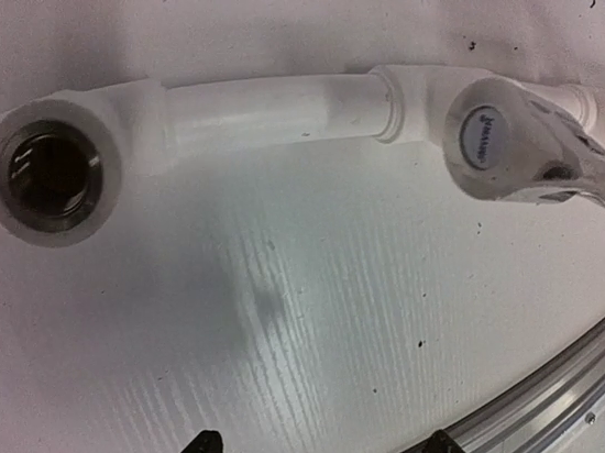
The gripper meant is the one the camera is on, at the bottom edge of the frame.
With respect to the gripper tips, the lateral displacement of the empty socket at [53, 175] is 0.068 metres to the left.
The gripper's remaining advance to be level with the empty socket at [53, 175] is 0.012 metres.
Aiming the end effector at the empty socket at [53, 175] requires, in the camera image, a move up.
